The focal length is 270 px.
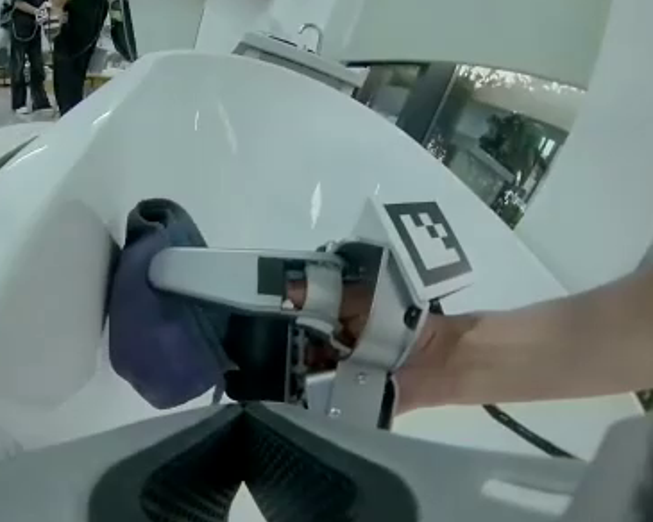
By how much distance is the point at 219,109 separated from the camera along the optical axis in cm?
62.1

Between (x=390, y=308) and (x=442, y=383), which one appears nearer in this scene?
(x=390, y=308)

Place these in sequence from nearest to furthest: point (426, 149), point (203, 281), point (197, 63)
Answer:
point (203, 281) → point (197, 63) → point (426, 149)

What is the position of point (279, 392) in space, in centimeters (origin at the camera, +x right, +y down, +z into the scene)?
(-2.5, 8.1, 15.4)

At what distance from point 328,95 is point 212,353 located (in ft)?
2.818

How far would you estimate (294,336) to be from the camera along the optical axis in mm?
156

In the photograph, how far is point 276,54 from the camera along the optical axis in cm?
87.3

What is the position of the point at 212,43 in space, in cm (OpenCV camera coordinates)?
(-190.4, -426.9, 413.0)

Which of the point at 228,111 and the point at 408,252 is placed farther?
the point at 228,111

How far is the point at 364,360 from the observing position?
0.137 metres

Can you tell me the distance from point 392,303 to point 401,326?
1.2cm

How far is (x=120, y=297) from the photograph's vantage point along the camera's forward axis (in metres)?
0.128

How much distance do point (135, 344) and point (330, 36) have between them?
2057mm

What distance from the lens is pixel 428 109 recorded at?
3.817 feet

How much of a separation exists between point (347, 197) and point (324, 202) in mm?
66

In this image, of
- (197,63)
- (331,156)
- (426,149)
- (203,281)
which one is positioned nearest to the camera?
(203,281)

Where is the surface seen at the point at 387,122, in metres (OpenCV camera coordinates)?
(0.192, -0.405, 0.782)

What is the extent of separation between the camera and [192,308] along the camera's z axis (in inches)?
5.30

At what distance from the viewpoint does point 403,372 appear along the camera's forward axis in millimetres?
162

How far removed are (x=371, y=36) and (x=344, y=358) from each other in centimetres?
179.1

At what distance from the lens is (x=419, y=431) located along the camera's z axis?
0.478 metres

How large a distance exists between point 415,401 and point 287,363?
0.086 meters

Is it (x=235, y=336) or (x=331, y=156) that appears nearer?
(x=235, y=336)
